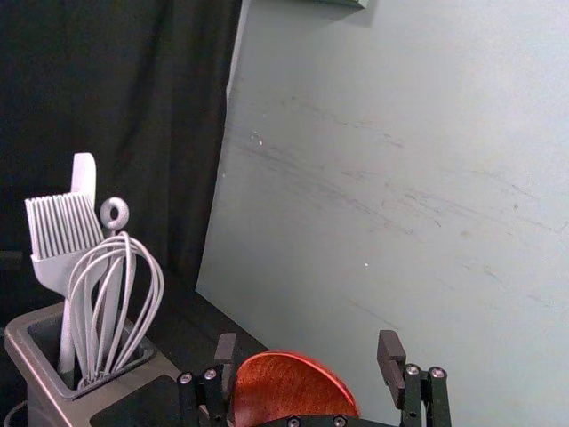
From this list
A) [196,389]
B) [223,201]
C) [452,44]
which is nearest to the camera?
[196,389]

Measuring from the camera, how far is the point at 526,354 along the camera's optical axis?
556 millimetres

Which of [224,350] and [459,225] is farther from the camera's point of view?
[459,225]

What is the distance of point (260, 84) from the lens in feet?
2.504

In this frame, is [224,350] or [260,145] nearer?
[224,350]

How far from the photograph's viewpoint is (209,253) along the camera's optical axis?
94.9cm

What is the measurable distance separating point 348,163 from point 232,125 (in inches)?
12.18

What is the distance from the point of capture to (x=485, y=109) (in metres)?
0.530

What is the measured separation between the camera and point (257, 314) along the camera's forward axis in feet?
2.906

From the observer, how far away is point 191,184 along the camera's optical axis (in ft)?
2.773

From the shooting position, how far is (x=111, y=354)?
197mm

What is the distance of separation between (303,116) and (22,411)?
2.016ft

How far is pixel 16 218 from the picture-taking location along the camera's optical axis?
592 mm

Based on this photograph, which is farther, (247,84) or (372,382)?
(247,84)

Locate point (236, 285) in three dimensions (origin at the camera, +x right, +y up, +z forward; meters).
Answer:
(-0.122, -0.184, 0.909)

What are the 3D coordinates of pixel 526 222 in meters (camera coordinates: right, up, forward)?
(0.368, -0.013, 0.525)

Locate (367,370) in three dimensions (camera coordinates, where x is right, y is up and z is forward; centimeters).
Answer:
(17.5, -32.7, 72.9)

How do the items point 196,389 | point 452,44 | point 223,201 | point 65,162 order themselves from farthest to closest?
point 223,201 → point 65,162 → point 452,44 → point 196,389

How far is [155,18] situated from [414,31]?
0.489 metres

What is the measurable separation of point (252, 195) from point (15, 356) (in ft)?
2.118

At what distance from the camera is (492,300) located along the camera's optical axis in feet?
1.873

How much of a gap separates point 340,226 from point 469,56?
0.361m

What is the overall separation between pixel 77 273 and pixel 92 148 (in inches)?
25.20
